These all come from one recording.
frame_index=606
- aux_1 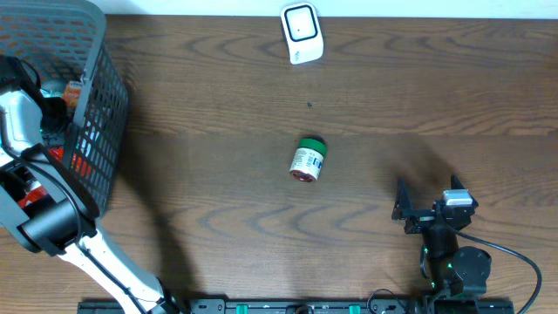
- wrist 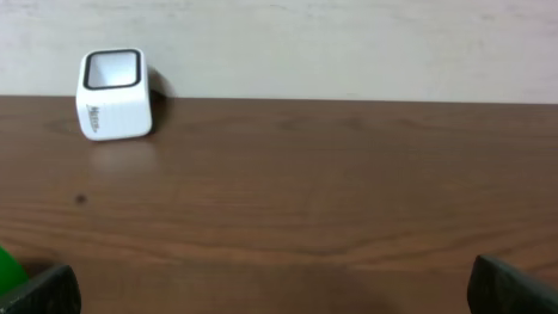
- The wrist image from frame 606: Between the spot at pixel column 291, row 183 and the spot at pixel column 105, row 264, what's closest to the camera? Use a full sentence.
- The nearer to the camera, of the spot at pixel column 291, row 183 and the spot at pixel column 105, row 264, is the spot at pixel column 105, row 264.
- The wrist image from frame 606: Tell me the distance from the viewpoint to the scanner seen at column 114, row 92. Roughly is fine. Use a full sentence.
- The scanner seen at column 114, row 92 appears at a camera distance of 18 inches.
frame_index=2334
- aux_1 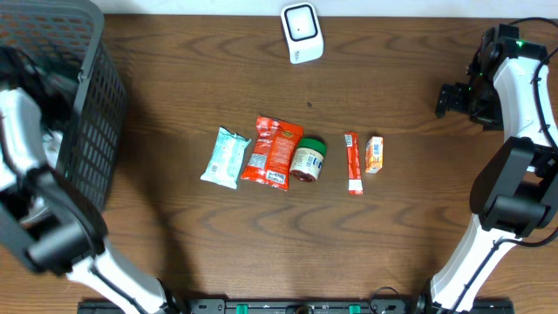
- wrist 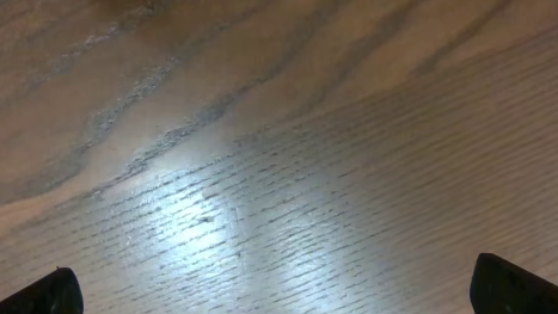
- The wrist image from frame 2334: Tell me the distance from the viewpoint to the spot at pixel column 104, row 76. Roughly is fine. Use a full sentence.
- As far as I can tell, the spot at pixel column 104, row 76 is 6 inches from the camera.
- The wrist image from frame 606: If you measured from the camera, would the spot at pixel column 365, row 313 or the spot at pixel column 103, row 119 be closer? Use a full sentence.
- The nearer to the camera, of the spot at pixel column 365, row 313 and the spot at pixel column 103, row 119, is the spot at pixel column 365, row 313.
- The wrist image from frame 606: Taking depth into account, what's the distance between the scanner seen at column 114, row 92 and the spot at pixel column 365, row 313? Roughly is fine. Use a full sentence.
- The scanner seen at column 114, row 92 and the spot at pixel column 365, row 313 sit about 15 inches from each other.
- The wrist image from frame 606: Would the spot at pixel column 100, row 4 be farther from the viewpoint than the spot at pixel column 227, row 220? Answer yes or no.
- yes
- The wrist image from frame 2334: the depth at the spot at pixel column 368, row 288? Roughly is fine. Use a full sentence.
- Looking through the camera, the spot at pixel column 368, row 288 is about 8 inches away.
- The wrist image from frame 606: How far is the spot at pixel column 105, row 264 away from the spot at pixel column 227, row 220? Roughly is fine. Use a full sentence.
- Between the spot at pixel column 105, row 264 and the spot at pixel column 227, row 220, the distance is 4 inches.
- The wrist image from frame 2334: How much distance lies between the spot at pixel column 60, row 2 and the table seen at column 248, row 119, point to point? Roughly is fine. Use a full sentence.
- The spot at pixel column 60, row 2 and the table seen at column 248, row 119 sit about 3 inches from each other.
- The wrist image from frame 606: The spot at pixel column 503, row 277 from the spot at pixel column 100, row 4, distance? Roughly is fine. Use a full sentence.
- distance from the spot at pixel column 503, row 277 to the spot at pixel column 100, row 4 is roughly 23 inches
